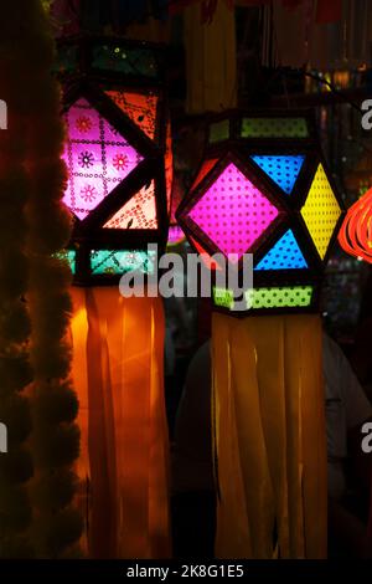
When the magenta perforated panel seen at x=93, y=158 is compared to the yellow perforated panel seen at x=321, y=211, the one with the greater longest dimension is the magenta perforated panel.
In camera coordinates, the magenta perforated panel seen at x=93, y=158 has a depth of 4 feet.
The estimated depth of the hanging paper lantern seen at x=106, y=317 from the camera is 4 feet.
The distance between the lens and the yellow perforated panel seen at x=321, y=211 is 4 feet.
